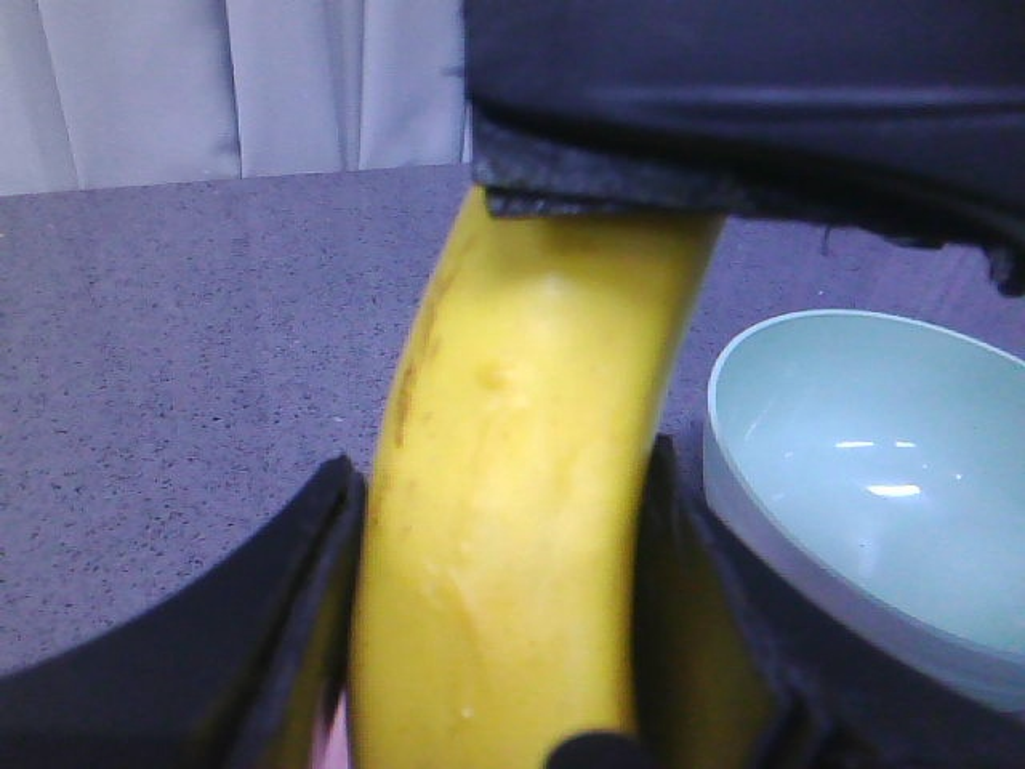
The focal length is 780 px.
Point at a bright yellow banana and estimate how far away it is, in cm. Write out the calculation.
Position in the image: (492, 617)
Opposite edges: (374, 466), (635, 510)
Apparent size = √((635 - 374)² + (510 - 466)²) = 265 px
Physical size ≈ 3.4 cm
Depth = focal length · physical size / apparent size = 780 · 3.4 / 265 = 10.0 cm
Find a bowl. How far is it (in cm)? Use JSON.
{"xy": [867, 431], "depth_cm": 42.0}
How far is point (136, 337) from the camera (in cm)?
46.6
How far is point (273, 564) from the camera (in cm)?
8.4
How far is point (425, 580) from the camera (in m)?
0.093
